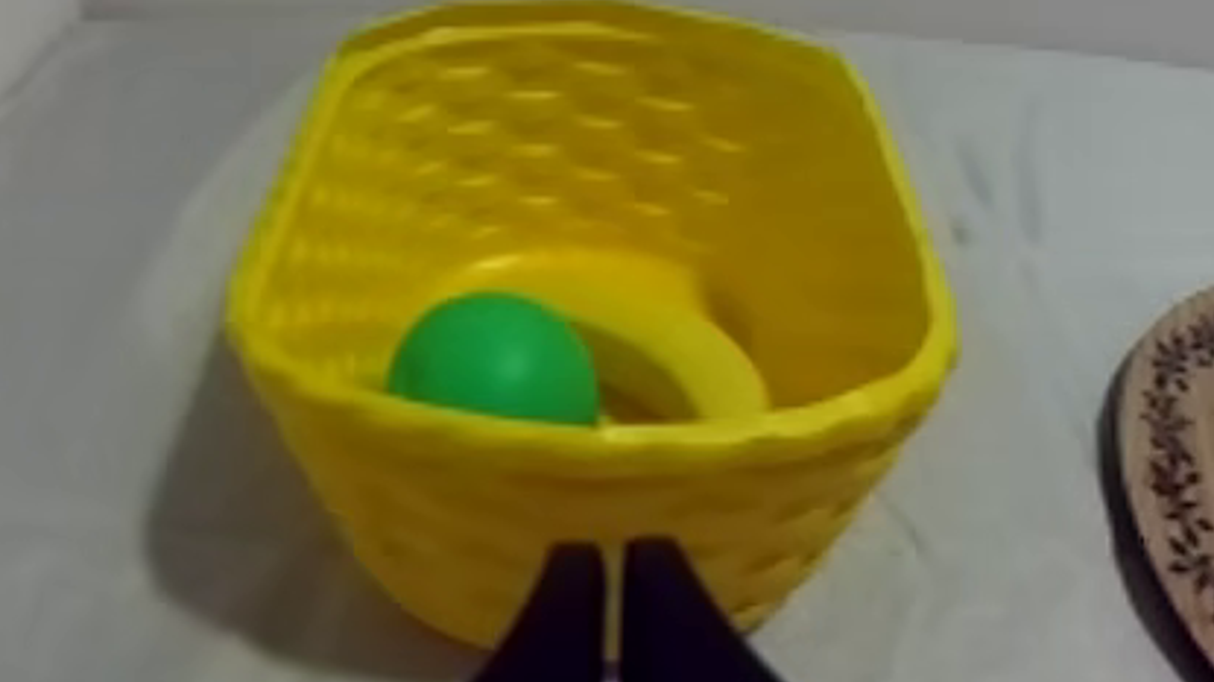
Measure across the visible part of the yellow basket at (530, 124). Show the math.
True size ≈ 18.0 cm
Edges: (231, 341), (946, 293)
Size in the image = √((946 - 231)² + (341 - 293)²) = 717 px
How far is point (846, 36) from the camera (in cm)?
65.4
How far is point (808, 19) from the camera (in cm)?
65.6
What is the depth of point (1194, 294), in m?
0.455
